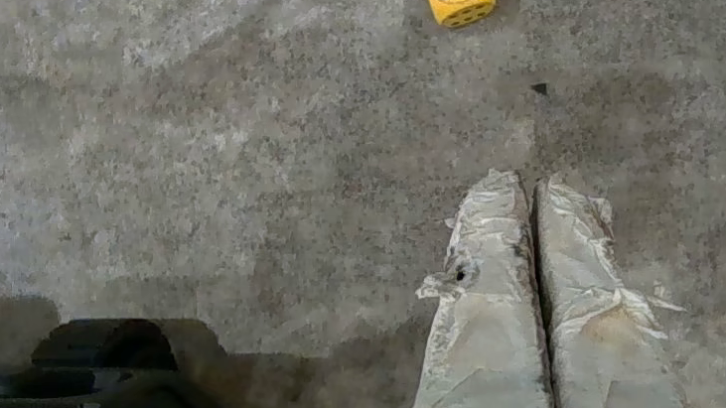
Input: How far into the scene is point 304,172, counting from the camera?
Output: It's about 58.5 cm away.
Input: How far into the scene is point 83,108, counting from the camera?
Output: It's about 63.0 cm away.
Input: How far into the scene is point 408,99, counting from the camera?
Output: It's about 56.2 cm away.
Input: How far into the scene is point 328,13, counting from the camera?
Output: It's about 57.6 cm away.
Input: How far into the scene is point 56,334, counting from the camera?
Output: It's about 54.5 cm away.
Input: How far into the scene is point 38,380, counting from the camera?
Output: It's about 39.6 cm away.
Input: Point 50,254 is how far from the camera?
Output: The depth is 64.2 cm.
